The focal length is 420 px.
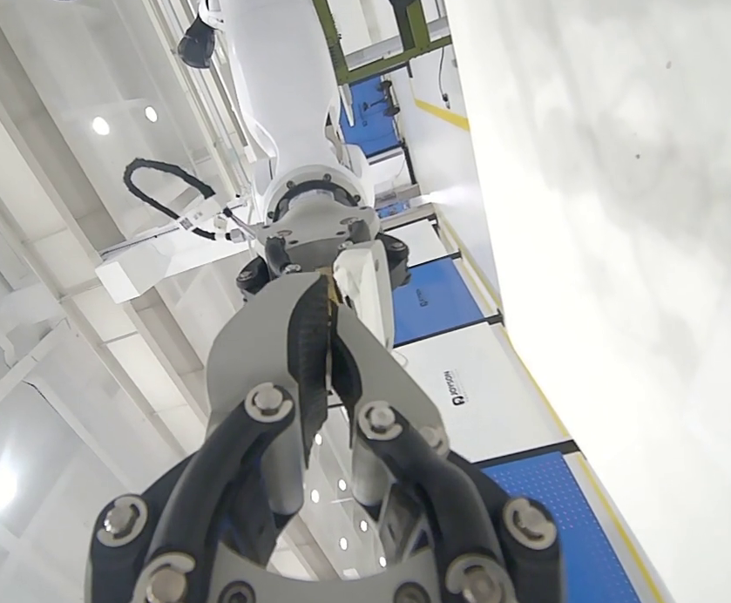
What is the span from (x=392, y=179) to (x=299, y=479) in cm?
647.9

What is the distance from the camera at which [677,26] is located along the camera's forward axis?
0.205m

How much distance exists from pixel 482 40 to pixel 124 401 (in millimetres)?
4106

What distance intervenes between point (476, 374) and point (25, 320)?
352.0cm

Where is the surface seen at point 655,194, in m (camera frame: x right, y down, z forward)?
(0.180, -0.066, 0.264)

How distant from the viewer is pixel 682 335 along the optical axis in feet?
0.898

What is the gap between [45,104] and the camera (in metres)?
3.656

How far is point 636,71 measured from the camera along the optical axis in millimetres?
246

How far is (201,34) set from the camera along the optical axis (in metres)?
2.248

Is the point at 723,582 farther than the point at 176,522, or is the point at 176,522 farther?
the point at 723,582

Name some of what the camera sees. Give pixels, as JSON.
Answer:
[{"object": "key", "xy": [333, 287]}]

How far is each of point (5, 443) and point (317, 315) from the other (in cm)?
348.1

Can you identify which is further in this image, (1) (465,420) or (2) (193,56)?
(1) (465,420)

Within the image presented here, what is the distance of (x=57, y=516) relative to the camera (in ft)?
8.834

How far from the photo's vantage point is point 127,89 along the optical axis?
4.312 m

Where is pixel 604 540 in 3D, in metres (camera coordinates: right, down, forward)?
(1.179, 1.177, 2.041)

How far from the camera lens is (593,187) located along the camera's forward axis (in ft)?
1.110

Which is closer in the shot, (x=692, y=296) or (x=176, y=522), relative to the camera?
(x=176, y=522)
